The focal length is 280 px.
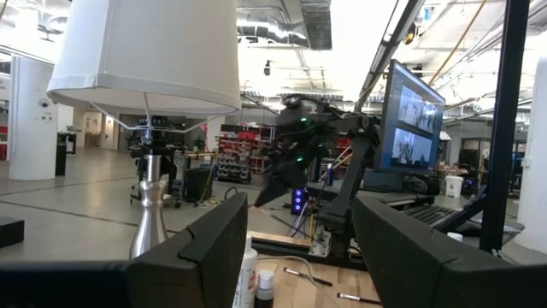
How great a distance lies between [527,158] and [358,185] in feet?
13.266

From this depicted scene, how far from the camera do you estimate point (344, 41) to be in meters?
3.928

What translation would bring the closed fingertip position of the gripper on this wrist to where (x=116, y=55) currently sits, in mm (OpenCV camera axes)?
(-198, -139, 214)

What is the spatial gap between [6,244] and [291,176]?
320.2 cm

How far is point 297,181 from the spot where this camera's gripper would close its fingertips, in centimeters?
46.2

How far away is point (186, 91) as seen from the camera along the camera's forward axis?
0.355 metres

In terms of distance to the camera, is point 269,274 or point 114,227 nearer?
point 269,274

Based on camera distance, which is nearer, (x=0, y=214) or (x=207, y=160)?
(x=0, y=214)

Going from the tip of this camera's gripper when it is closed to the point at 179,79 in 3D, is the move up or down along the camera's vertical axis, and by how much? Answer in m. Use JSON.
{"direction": "up", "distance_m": 0.117}

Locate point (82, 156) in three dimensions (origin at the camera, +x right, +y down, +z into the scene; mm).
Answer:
(-4165, -13, 5898)

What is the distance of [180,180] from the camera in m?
4.460

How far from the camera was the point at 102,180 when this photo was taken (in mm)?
5047

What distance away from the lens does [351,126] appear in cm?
77.4

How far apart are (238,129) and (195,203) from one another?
1.820 meters

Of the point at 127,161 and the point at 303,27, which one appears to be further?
the point at 127,161

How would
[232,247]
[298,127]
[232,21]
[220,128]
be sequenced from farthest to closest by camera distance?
[220,128], [298,127], [232,21], [232,247]

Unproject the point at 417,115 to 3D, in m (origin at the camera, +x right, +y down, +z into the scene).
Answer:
(0.659, -0.194, 1.280)

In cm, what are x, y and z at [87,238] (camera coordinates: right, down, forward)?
(-188.6, 81.6, 274.1)

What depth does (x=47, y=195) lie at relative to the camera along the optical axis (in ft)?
13.095

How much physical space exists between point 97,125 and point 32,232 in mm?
3776

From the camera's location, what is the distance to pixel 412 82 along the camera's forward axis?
1.209m

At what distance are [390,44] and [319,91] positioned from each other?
251.1 cm

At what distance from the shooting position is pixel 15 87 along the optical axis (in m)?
4.157

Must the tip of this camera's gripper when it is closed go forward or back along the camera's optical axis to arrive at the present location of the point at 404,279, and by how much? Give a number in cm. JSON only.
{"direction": "back", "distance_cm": 3.7}

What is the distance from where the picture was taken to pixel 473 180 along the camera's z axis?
5.077m

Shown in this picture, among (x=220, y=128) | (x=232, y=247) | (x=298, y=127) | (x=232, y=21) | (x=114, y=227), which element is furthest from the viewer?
(x=220, y=128)

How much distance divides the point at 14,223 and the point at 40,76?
2768mm
